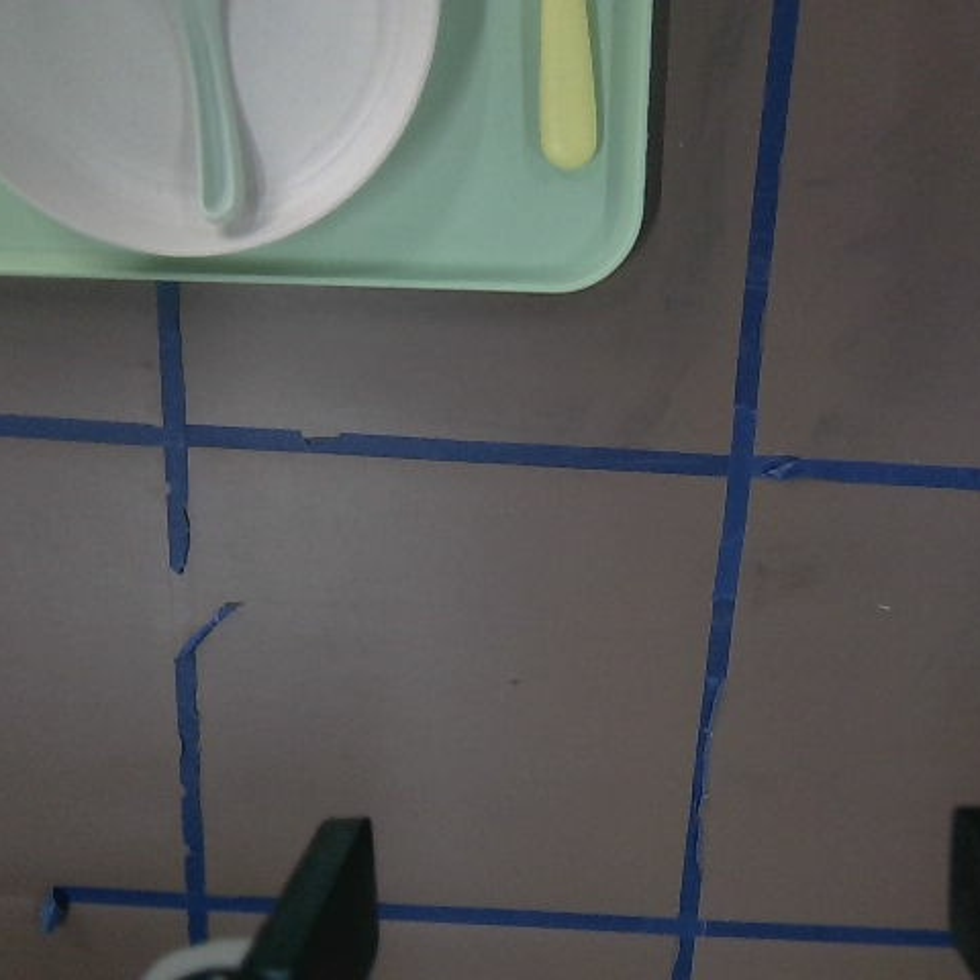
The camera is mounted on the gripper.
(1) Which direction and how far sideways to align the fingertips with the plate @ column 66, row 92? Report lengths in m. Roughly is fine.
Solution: About 0.22 meters to the left, I think.
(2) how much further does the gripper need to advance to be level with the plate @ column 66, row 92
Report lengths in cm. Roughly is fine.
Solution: Something like 22 centimeters.
